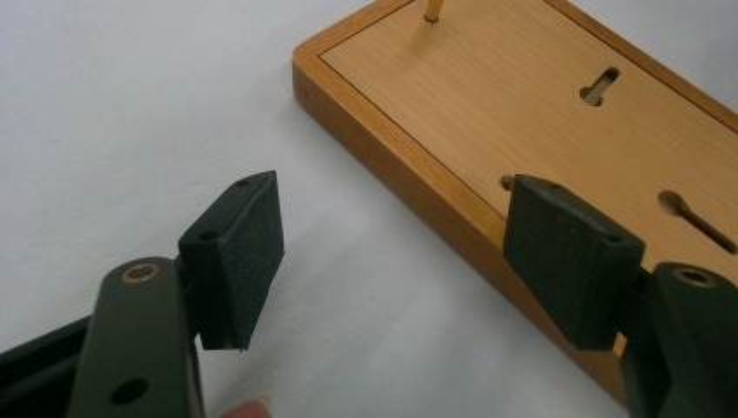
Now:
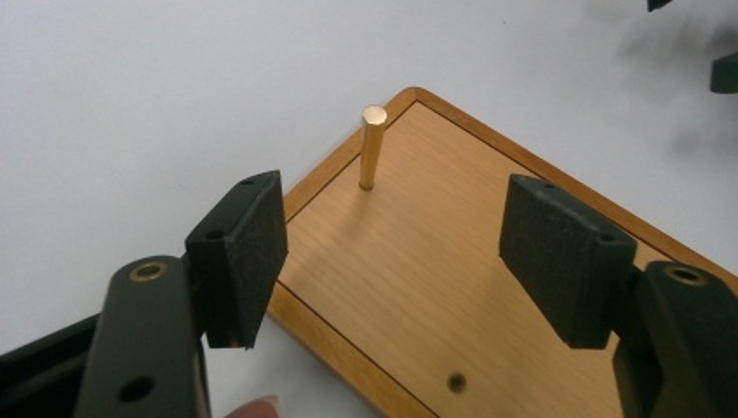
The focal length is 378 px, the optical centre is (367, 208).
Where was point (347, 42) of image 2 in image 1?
out of view
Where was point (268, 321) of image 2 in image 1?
[320, 131]
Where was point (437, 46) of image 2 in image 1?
out of view
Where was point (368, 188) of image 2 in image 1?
[432, 21]
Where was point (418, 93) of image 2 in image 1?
out of view
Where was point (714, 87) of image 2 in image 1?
out of view
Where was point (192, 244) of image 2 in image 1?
on the gripper
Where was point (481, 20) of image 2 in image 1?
out of view
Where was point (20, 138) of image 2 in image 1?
out of view
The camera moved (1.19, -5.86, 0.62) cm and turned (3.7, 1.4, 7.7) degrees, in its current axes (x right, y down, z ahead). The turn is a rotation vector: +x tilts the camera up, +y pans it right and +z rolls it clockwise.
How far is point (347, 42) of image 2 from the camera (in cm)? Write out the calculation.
In image 1: out of view, so can't triangulate
Depth ≈ 22.1 cm
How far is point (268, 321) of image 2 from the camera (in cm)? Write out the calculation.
In image 1: (320, 131)
Lens distortion: small
Corrected for the turn = (320, 131) rotated by (-3.7, -1.4, -7.7) degrees = (303, 163)
Disparity in y = 163 - 321 = -158 px
Pixels from centre = 163 - 208 = -45 px
Depth = (focal length * move down - pixels from centre * move ahead) / disparity = (378 * (-5.86) - (-45) * 0.62) / (-158) = (-2215.08 - (-27.9)) / (-158) = -2187.18 / (-158) = 13.8 cm
